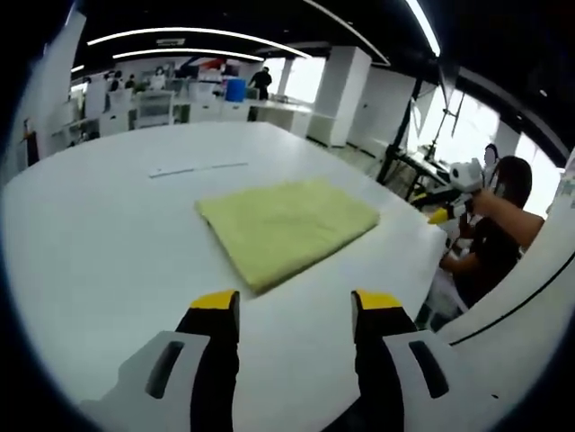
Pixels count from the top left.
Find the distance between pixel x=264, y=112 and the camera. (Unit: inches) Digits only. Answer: 124.0
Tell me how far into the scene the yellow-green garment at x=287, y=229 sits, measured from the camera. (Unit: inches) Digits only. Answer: 13.5
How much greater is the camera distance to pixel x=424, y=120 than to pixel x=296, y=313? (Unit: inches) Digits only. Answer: 118.2
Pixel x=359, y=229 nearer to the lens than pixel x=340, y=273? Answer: no
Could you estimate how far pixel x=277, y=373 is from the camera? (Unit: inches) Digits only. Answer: 5.9
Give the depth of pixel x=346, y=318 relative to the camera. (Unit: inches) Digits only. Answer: 8.9
